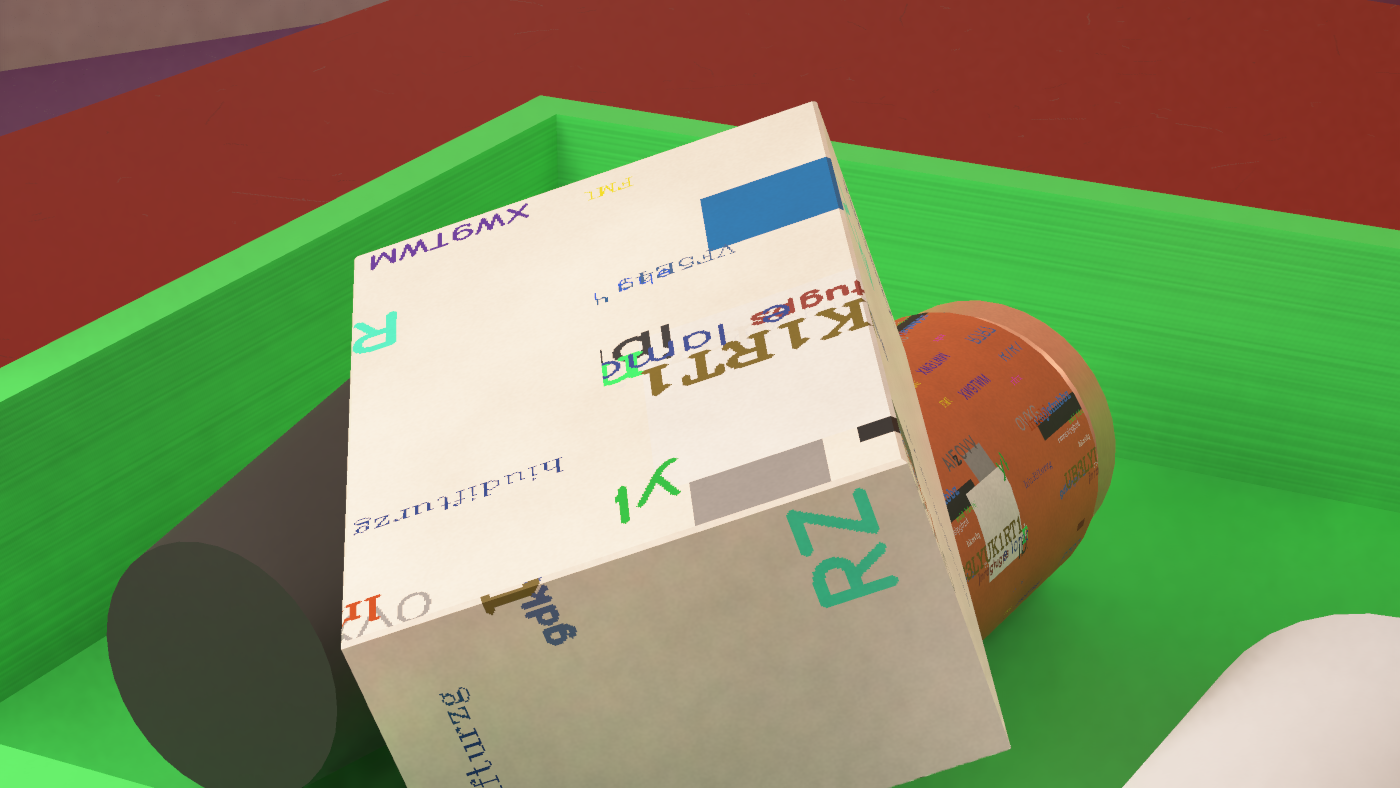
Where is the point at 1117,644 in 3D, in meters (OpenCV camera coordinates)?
(0.100, 0.060, 0.798)

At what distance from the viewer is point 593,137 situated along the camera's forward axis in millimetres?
951

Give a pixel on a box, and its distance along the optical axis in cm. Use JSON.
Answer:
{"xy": [654, 492], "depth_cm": 57.0}

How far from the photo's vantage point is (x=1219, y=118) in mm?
1193

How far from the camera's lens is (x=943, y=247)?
0.907 metres

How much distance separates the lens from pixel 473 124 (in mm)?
1194

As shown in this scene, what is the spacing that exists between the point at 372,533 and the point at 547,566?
1.71 inches

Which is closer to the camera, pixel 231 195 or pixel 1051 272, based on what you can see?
pixel 1051 272

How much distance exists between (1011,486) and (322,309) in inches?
8.08

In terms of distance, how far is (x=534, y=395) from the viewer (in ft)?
2.011

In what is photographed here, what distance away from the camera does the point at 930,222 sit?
90.7 cm

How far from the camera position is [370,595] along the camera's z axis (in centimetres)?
57.3

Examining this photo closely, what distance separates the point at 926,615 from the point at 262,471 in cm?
19.8

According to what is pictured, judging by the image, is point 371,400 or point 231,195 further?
point 231,195

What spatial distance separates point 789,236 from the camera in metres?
0.632

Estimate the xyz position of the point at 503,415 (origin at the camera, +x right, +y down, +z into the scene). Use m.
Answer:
(-0.036, 0.004, 0.610)

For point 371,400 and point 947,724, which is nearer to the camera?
point 947,724

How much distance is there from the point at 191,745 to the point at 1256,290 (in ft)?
1.034
